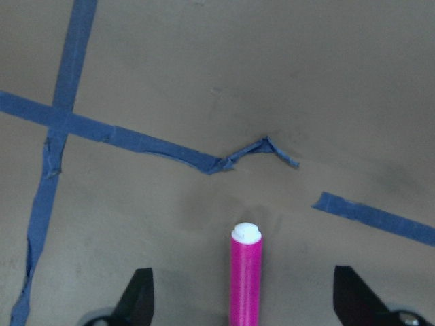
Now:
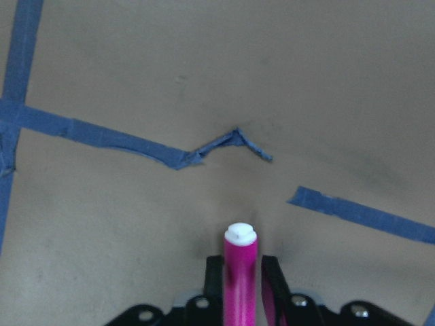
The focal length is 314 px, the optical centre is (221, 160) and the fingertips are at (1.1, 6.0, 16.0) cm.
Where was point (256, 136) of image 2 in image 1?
[284, 144]
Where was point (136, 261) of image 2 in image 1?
[167, 260]
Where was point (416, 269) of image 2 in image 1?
[434, 274]
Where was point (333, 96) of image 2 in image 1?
[357, 108]
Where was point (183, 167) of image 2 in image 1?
[215, 172]
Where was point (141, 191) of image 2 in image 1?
[174, 194]
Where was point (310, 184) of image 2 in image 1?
[334, 190]
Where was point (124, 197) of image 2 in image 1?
[159, 199]
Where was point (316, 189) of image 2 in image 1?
[339, 195]
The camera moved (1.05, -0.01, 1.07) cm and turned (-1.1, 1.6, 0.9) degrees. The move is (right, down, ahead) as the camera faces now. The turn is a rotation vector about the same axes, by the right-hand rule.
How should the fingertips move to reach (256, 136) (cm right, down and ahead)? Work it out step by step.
In image 1: (284, 144)
Lens distortion: small
Without the rotation = (284, 144) rotated by (1.1, -1.6, -0.9) degrees = (275, 137)
Disparity in x = 275 - 256 = 19 px
Pixels from centre = 275 - 221 = 54 px
Depth = (focal length · move right - pixels from centre · move ahead) / disparity = (314 · 1.05 - 54 · 1.07) / 19 = (329.7 - 57.78) / 19 = 271.92 / 19 = 14.3 cm
Right of the camera = (x - centre x) · depth / focal length = (256 - 221) · 14.3 / 314 = 1.6 cm
Down from the camera = (y - centre y) · depth / focal length = (136 - 160) · 14.3 / 314 = -1.1 cm
Offset = (right, down, depth) - fingertips = (1.6, -1.1, 14.3) - (1.1, 6.0, 16.0) = (0.5, -7.1, -1.7) cm
Would the fingertips close on that exact spot? no
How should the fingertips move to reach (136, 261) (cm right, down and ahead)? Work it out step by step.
In image 1: (167, 260)
Lens distortion: small
Without the rotation = (167, 260) rotated by (1.1, -1.6, -0.9) degrees = (160, 255)
Disparity in x = 160 - 136 = 24 px
Pixels from centre = 160 - 221 = -61 px
Depth = (focal length · move right - pixels from centre · move ahead) / disparity = (314 · 1.05 - (-61) · 1.07) / 24 = (329.7 - (-65.27)) / 24 = 394.97 / 24 = 16.5 cm
Right of the camera = (x - centre x) · depth / focal length = (136 - 221) · 16.5 / 314 = -4.5 cm
Down from the camera = (y - centre y) · depth / focal length = (261 - 160) · 16.5 / 314 = 5.3 cm
Offset = (right, down, depth) - fingertips = (-4.5, 5.3, 16.5) - (1.1, 6.0, 16.0) = (-5.6, -0.7, 0.5) cm
Would the fingertips close on that exact spot? no
